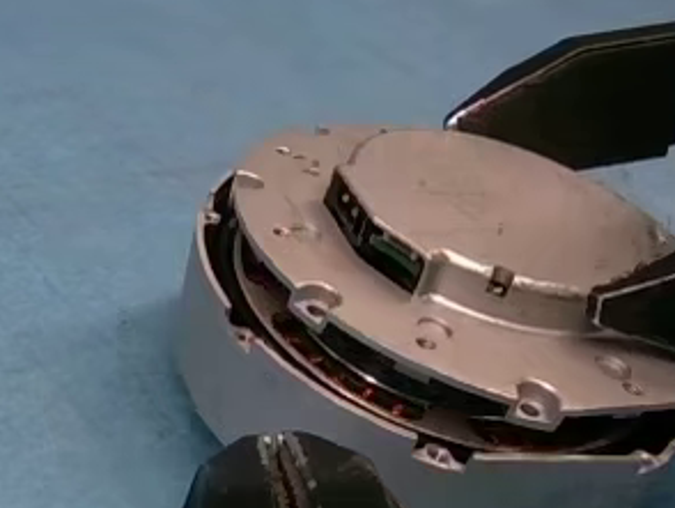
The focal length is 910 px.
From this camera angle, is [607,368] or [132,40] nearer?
[607,368]

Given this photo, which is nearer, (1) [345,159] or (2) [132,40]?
(1) [345,159]

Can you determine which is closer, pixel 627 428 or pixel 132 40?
pixel 627 428

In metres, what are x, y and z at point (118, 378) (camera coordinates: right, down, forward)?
(-0.040, 0.023, 0.163)

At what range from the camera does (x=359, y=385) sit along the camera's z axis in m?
0.139

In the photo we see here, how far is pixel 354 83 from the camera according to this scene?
0.308 metres

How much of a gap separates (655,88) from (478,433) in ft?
0.311

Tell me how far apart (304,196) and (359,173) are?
0.010 meters

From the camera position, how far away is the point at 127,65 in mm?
266

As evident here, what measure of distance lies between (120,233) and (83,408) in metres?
0.056

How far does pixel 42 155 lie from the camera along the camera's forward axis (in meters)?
0.216

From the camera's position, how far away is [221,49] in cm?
29.6

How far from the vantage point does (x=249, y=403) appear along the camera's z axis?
5.73 inches

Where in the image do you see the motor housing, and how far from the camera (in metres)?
[467,504], 0.139 metres

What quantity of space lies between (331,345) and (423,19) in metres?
0.258

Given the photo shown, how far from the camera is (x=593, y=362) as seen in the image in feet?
0.477

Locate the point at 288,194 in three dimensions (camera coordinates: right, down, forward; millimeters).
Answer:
(-9, -10, 161)

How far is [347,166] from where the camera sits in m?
0.161
